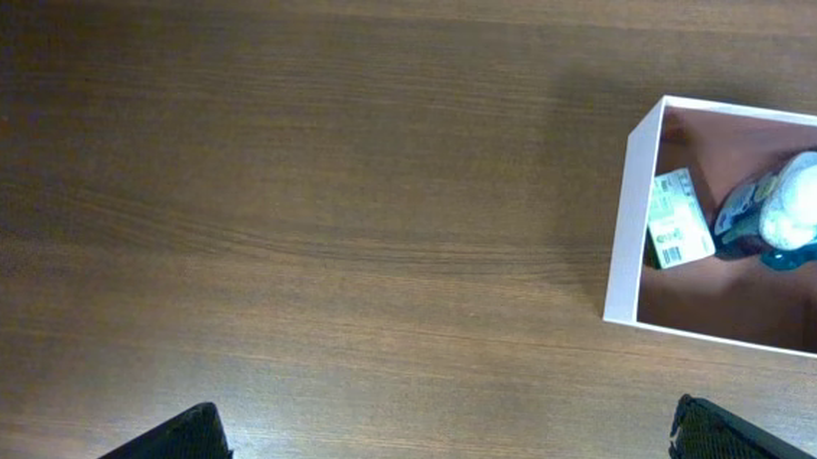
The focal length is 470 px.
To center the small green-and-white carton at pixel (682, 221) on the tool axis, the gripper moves 0.209 m right and 0.086 m down.
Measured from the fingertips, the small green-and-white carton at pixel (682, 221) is 0.404 m away.
